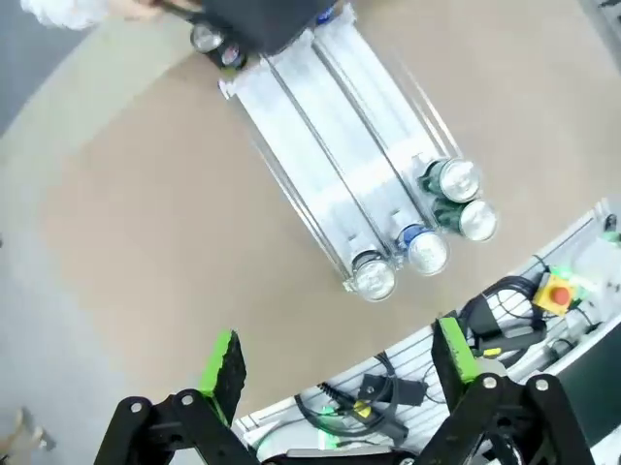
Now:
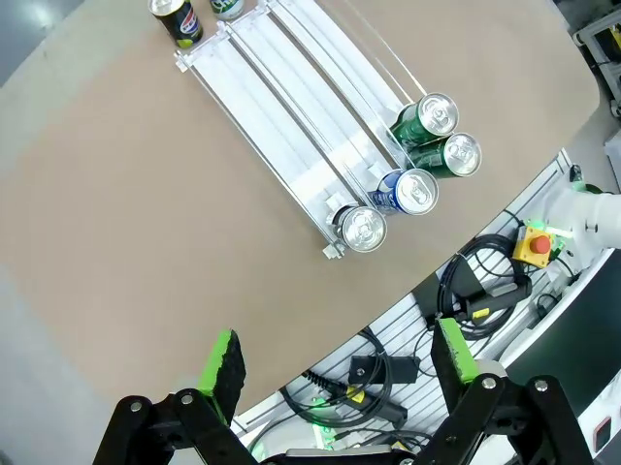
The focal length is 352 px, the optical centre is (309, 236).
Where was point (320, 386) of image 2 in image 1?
[331, 396]
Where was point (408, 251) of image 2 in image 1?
[424, 292]
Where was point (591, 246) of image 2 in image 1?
[611, 302]
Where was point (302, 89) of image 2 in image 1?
[338, 128]
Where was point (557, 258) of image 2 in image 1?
[577, 308]
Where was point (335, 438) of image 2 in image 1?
[337, 445]
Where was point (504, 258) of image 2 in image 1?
[525, 300]
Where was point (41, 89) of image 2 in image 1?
[90, 99]
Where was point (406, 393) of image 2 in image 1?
[410, 414]
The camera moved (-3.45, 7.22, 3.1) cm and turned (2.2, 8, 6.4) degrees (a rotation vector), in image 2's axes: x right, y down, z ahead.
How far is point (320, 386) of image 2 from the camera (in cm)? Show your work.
Same point in image 1: (331, 396)
Lens distortion: too large to triangulate
Depth by eye: about 68.3 cm
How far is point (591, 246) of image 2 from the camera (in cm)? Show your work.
Same point in image 1: (611, 302)
Lens distortion: too large to triangulate
Depth by eye: about 57.2 cm
